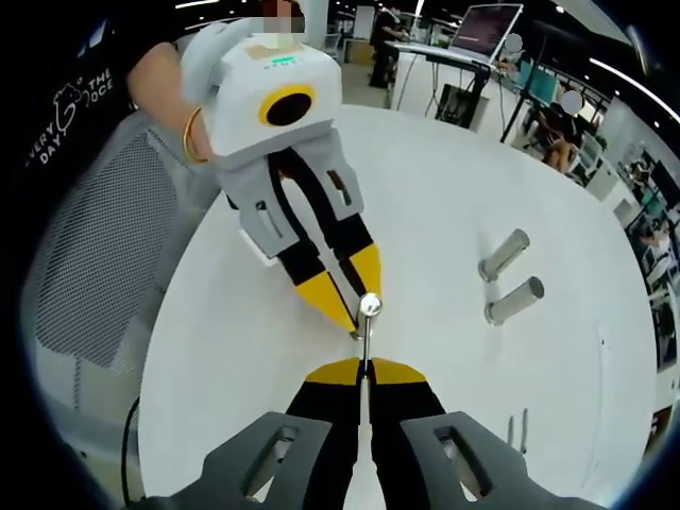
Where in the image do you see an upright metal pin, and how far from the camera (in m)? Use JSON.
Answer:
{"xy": [369, 306], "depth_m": 0.120}

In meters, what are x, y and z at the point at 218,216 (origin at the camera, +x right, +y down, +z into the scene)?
(-0.159, -0.051, 0.226)

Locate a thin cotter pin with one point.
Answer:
(367,344)

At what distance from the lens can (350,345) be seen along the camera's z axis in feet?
0.55

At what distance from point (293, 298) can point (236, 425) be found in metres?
0.12

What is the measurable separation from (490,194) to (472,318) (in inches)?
8.03

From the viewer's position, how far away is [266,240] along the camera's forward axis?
0.386 ft

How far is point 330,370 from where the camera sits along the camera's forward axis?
92 millimetres

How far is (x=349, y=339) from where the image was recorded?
17.0 cm

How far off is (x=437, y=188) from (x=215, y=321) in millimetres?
296

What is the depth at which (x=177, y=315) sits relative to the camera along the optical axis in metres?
0.16

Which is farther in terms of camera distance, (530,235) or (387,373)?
(530,235)

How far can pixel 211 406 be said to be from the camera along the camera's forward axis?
12.6 cm

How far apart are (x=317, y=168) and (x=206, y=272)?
15.4cm

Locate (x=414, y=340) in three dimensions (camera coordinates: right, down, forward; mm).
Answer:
(50, 66, 172)

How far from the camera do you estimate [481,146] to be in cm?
37.6

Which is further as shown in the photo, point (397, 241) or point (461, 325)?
point (397, 241)

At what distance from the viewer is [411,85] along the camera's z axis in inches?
53.68

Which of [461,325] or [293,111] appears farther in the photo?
[461,325]
